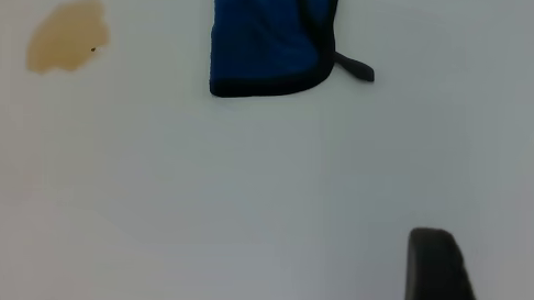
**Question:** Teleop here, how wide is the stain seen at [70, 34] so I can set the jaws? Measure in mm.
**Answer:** approximately 69 mm

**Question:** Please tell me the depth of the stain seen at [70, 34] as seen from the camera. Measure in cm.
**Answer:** approximately 60.0 cm

